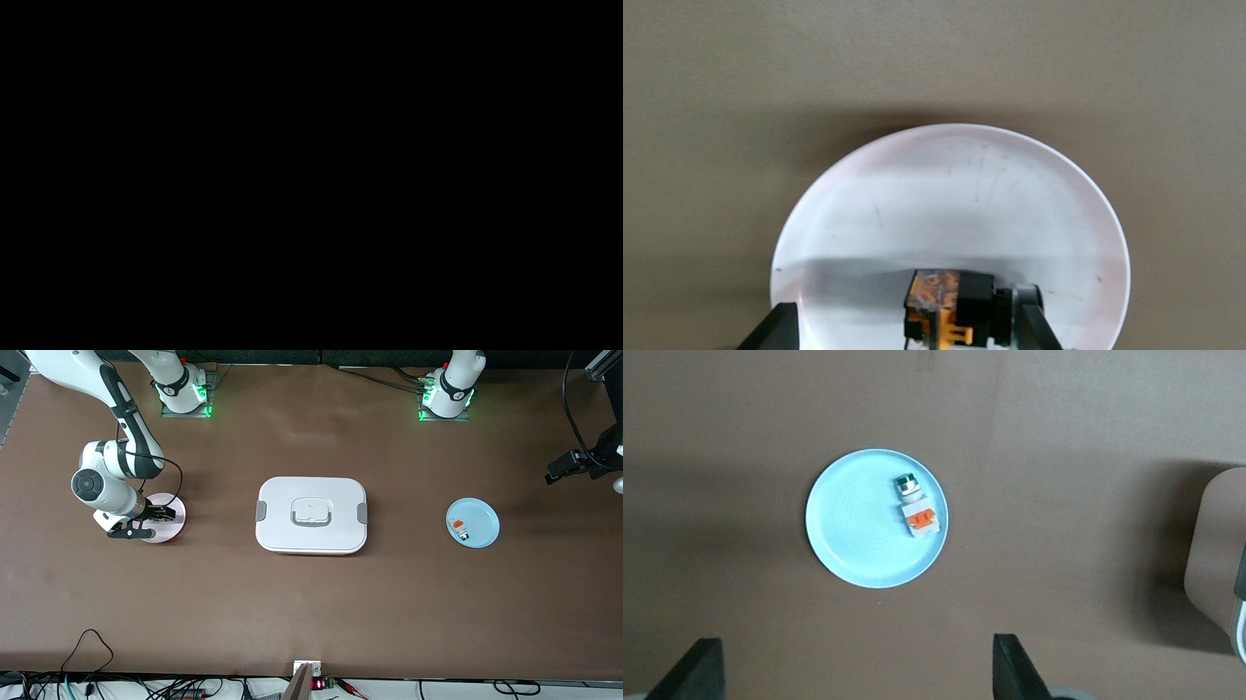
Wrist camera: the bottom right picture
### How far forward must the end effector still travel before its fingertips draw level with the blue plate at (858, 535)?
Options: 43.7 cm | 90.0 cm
43.7 cm

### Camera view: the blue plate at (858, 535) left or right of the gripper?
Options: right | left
left

